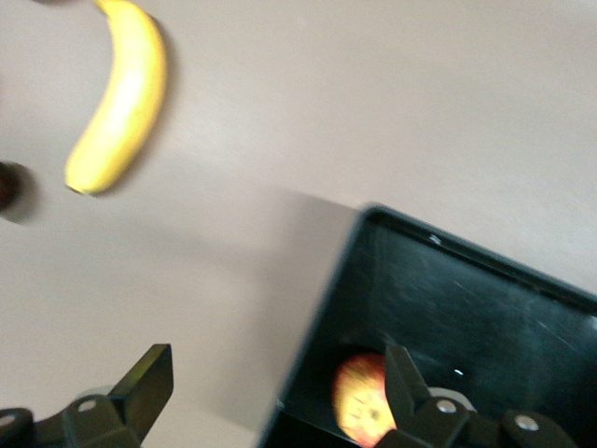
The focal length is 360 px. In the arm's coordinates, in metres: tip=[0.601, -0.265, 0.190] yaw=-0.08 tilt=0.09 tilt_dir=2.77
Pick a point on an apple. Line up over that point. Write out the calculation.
Apple: at (359, 401)
Spot straight below the gripper: (308, 278)
Error right in the picture ≈ 0.044 m
Error up in the picture ≈ -0.090 m
Picture right, in the arm's axes = (cos(yaw), sin(yaw)) = (cos(-0.08), sin(-0.08)) = (0.997, -0.080)
Picture up, in the arm's axes = (-sin(yaw), cos(yaw)) = (0.080, 0.997)
Move = error right × picture right + error up × picture up = 0.044 × (0.997, -0.080) + (-0.090) × (0.080, 0.997) = (0.037, -0.093) m
Goal = tip + move = (0.601, -0.265) + (0.037, -0.093) = (0.638, -0.358) m
Distance to move = √(0.037² + (-0.093)²) = 0.100 m
Lined up to begin with (within 0.02 m)? 0.100 ≥ 0.02, so no
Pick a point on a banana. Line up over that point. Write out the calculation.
Banana: at (123, 120)
Spot straight below the gripper: (308, 278)
Error right in the picture ≈ -0.161 m
Error up in the picture ≈ 0.151 m
Picture right, in the arm's axes = (cos(yaw), sin(yaw)) = (cos(-0.08), sin(-0.08)) = (0.997, -0.080)
Picture up, in the arm's axes = (-sin(yaw), cos(yaw)) = (0.080, 0.997)
Move = error right × picture right + error up × picture up = -0.161 × (0.997, -0.080) + 0.151 × (0.080, 0.997) = (-0.148, 0.163) m
Goal = tip + move = (0.601, -0.265) + (-0.148, 0.163) = (0.453, -0.102) m
Distance to move = √((-0.148)² + 0.163²) = 0.220 m
Lined up to begin with (within 0.02 m)? 0.220 ≥ 0.02, so no
